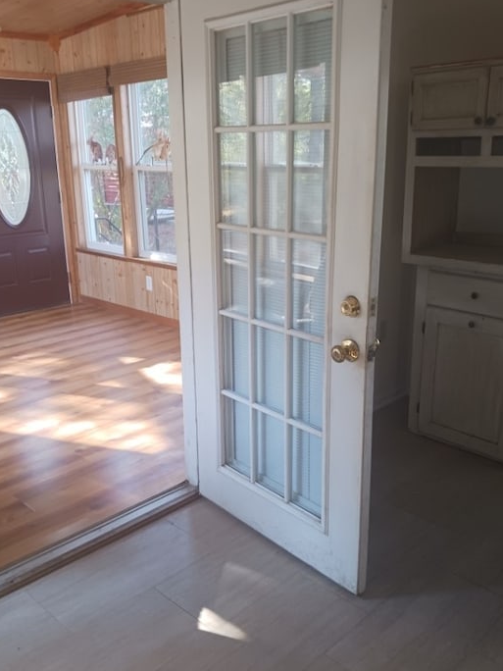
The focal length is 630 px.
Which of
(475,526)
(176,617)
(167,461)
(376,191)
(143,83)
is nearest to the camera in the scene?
(376,191)

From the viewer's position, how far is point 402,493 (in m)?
2.73

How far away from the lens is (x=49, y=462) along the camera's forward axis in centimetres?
306

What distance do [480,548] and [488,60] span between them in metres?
1.93

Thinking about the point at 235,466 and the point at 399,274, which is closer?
the point at 235,466

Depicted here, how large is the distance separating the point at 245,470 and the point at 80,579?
72 centimetres

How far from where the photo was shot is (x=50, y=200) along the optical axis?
5.84 metres

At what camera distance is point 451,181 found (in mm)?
3239

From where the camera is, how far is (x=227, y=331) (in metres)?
2.37

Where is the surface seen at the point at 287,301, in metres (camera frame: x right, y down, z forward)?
(0.12, -0.11, 2.07)

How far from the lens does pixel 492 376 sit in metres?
2.89

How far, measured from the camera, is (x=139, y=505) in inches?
103

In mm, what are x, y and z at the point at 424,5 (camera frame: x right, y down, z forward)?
(847, -1621, 3090)

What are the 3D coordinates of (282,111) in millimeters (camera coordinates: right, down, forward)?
(96, -689, 1925)

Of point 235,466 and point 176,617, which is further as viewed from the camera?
point 235,466

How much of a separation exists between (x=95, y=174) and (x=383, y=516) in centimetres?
434

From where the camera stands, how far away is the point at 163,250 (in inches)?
211

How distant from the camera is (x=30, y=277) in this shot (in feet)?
19.1

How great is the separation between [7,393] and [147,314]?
5.93 ft

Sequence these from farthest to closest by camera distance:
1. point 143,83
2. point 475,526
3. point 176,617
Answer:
point 143,83 > point 475,526 > point 176,617

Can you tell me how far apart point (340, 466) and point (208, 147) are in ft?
3.81

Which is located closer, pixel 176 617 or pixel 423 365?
pixel 176 617

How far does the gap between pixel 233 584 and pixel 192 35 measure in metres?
1.88
